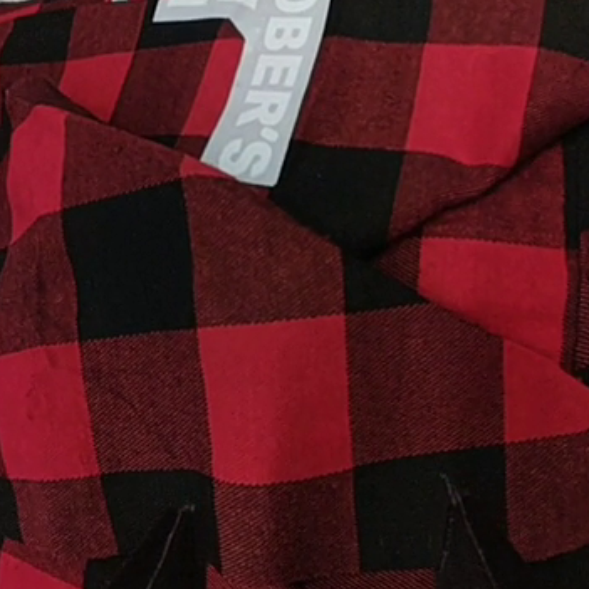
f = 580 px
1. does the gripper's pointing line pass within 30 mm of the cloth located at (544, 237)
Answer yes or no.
no
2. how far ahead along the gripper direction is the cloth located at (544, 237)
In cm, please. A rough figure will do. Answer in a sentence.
In the pointing direction, the distance still to close between the jaws and the cloth located at (544, 237) is 7 cm.
